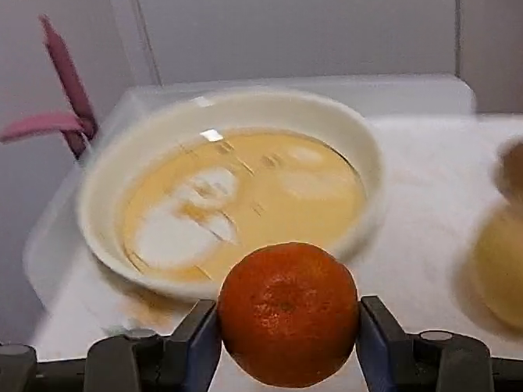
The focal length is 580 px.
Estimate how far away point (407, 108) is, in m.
0.44
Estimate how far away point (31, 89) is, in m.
1.05
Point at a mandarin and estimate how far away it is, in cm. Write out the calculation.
Pixel: (289, 315)
Edge pixels: (278, 244), (301, 387)
Span in pixels = sqrt((301 - 278)^2 + (387 - 244)^2) = 145 px
Real span ≈ 3.7 cm
Distance = focal length * real span / span in pixels = 580 * 3.7 / 145 = 14.8 cm
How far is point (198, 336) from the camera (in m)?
0.12
